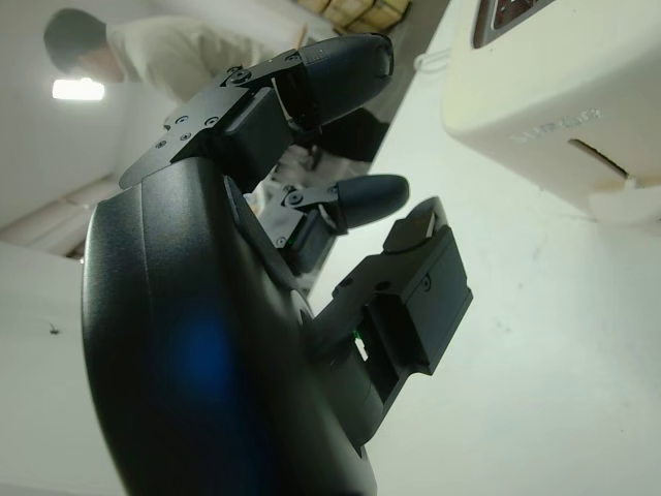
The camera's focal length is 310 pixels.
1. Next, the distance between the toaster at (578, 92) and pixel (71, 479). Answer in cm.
Looks like 267.2 cm.
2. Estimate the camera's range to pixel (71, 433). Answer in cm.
Estimated at 191.6 cm.
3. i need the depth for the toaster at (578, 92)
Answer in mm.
Somewhere near 114 mm.
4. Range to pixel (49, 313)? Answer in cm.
Pixel (49, 313) sits about 249.0 cm away.
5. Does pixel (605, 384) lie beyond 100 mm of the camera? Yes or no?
yes
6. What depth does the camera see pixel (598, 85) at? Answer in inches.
Depth: 4.3 in.
